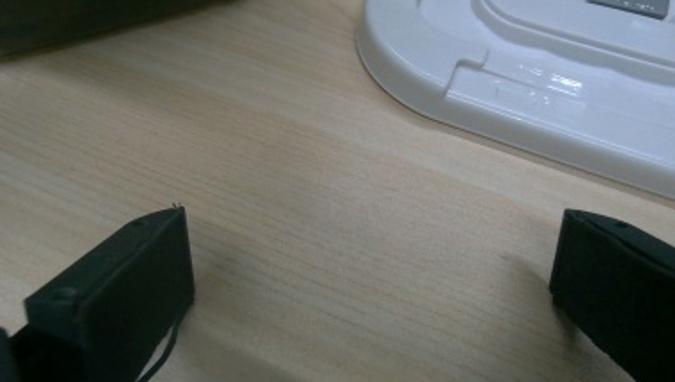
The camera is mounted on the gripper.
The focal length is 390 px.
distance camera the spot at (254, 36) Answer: 14.4cm
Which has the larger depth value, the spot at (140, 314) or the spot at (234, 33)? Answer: the spot at (234, 33)
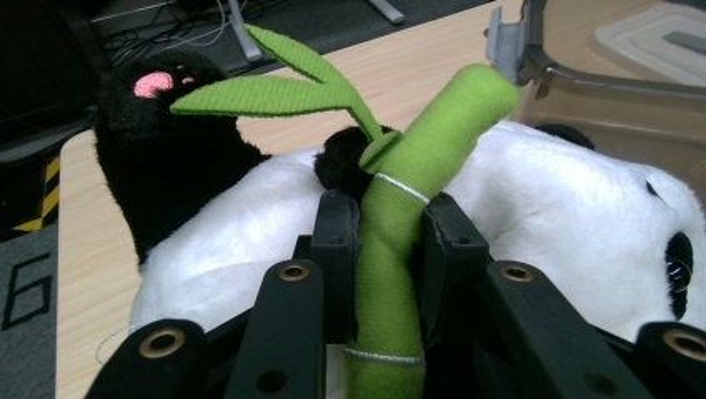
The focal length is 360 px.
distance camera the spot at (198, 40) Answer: 184.3cm
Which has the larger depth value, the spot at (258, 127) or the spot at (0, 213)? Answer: the spot at (0, 213)
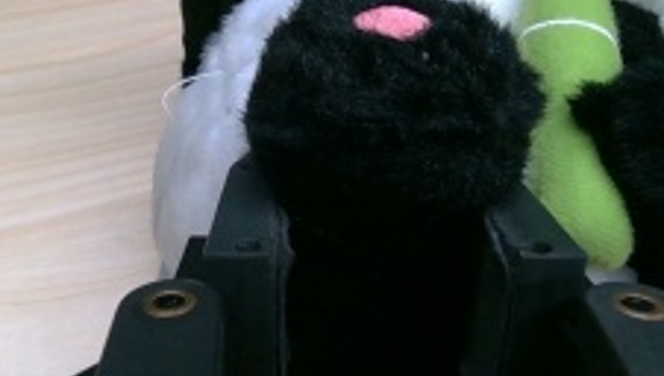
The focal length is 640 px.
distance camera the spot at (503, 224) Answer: 8.2cm
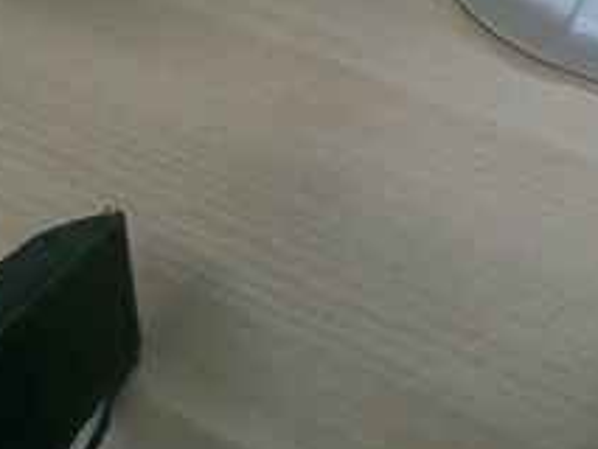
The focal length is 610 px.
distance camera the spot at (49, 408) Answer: 6.8cm
